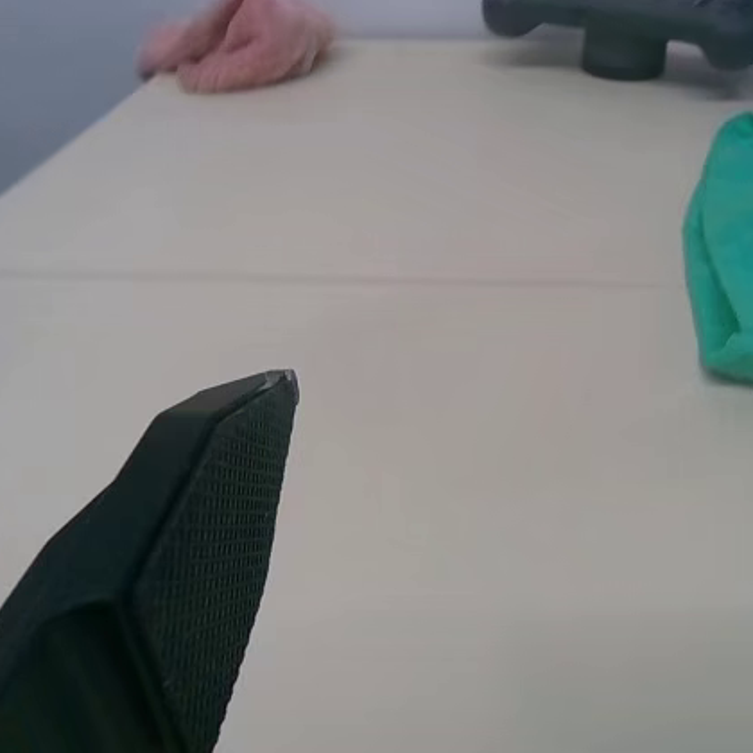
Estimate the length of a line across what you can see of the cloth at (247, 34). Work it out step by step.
True size ~ 14.8 cm
Endpoints: (141, 52), (328, 21)
Size in pixels = sqrt((328 - 141)**2 + (52 - 21)**2) = 190 px
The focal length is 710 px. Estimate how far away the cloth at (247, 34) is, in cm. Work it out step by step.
Depth = focal length * true size / size in pixels = 710 * 14.8 / 190 = 55.3 cm
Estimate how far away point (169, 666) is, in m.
0.06
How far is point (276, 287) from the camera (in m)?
0.29
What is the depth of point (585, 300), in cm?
28.4
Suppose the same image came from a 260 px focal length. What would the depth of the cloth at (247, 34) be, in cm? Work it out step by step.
Depth = focal length * true size / size in pixels = 260 * 14.8 / 190 = 20.3 cm
